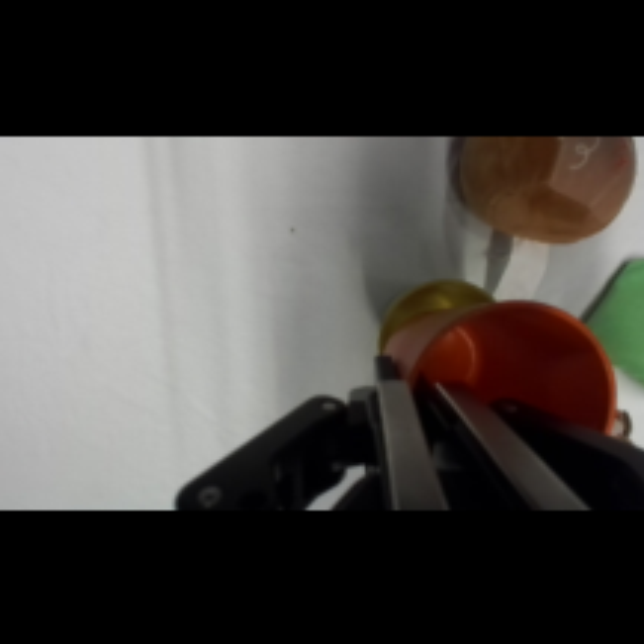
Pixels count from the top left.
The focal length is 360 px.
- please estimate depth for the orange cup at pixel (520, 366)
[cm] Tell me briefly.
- Depth: 16.7 cm.
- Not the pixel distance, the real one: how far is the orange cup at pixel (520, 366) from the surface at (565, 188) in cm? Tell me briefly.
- The distance is about 10.6 cm.
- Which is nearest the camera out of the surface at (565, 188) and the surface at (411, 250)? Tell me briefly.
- The closer one is the surface at (565, 188).
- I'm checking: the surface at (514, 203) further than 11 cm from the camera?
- yes
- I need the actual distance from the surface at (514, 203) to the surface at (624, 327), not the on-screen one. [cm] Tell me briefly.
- Roughly 13.7 cm.
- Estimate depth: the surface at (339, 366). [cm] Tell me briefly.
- I'd say 30.5 cm.
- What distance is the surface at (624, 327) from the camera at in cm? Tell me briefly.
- It's 25.6 cm away.
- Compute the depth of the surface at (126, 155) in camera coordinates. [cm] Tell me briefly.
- I'd estimate 29.2 cm.
